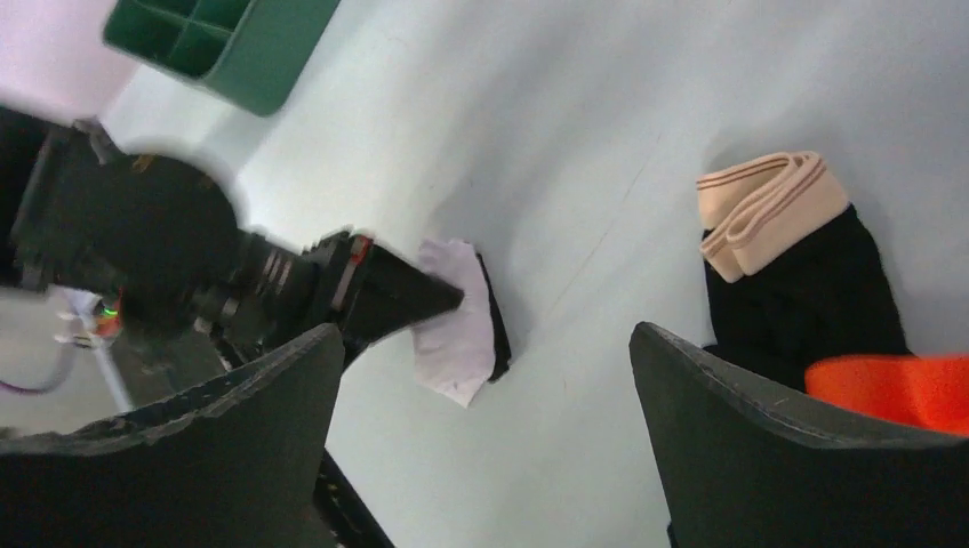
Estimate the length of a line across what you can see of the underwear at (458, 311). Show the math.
Actual size ≈ 12.9 cm
Edge pixels: (452, 240), (467, 406)
Apparent size = √((467 − 452)² + (406 − 240)²) = 167 px
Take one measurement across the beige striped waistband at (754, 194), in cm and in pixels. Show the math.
Actual size ≈ 5.9 cm
Edge pixels: (734, 166), (790, 245)
Apparent size = √((790 − 734)² + (245 − 166)²) = 97 px
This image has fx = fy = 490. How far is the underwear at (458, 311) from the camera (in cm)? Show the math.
Distance from the camera = focal length × actual size / apparent size = 490 × 12.9 / 167 = 37.9 cm
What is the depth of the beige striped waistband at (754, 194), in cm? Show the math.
Distance from the camera = focal length × actual size / apparent size = 490 × 5.9 / 97 = 29.8 cm
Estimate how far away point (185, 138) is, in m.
0.584
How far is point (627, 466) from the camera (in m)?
0.309
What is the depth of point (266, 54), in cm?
47.9
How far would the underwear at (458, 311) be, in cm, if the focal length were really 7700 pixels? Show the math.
Distance from the camera = focal length × actual size / apparent size = 7700 × 12.9 / 167 = 594.8 cm
